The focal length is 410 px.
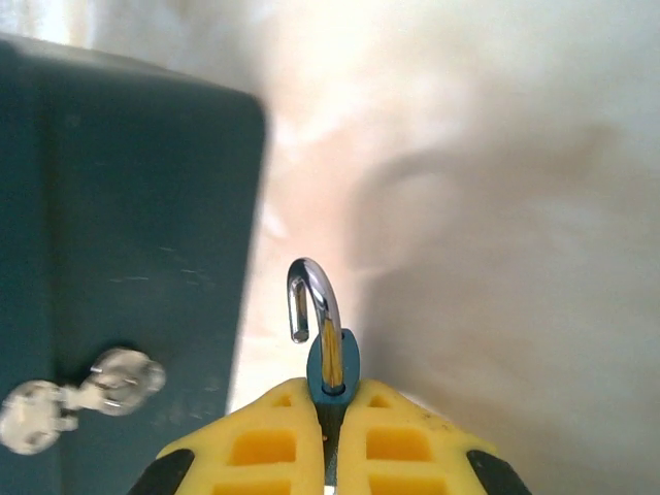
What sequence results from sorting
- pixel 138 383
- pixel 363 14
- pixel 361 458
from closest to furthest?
pixel 361 458 < pixel 363 14 < pixel 138 383

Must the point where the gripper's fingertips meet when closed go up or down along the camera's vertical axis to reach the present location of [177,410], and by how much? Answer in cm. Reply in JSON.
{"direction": "down", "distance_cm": 1.9}

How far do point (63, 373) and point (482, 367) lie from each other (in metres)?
0.100

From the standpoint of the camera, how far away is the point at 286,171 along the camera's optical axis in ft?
0.392

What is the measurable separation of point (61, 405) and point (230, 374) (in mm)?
60

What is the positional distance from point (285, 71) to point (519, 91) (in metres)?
0.067

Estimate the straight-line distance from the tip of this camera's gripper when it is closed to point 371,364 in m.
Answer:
0.017

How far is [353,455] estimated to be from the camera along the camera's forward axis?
62 millimetres

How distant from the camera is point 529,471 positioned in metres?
0.080

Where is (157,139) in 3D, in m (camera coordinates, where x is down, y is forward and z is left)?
(-0.027, 0.098, 0.042)

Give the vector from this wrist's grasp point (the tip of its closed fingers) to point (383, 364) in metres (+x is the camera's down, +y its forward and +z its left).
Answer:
(-0.007, 0.010, -0.013)

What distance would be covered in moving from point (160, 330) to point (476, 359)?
8.8 cm

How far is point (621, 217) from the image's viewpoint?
64 millimetres

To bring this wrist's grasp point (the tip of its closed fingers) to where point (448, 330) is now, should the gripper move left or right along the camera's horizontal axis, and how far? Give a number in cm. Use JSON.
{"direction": "right", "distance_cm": 2.5}

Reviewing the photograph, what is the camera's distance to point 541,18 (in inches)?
2.70

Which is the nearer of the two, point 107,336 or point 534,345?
point 534,345

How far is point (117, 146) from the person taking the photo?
0.299 feet

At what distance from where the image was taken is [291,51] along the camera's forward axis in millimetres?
112

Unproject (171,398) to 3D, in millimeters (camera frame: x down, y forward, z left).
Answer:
(48, 133, 52)

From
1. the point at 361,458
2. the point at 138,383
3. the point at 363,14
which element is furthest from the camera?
the point at 138,383

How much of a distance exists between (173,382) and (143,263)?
0.046m

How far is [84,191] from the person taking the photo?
0.293 feet

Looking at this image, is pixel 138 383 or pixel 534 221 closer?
pixel 534 221

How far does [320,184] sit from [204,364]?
0.076 m

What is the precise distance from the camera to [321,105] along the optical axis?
0.350ft

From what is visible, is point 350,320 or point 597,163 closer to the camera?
point 597,163

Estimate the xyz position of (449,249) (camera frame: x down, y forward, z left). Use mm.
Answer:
(-1, 86, -25)
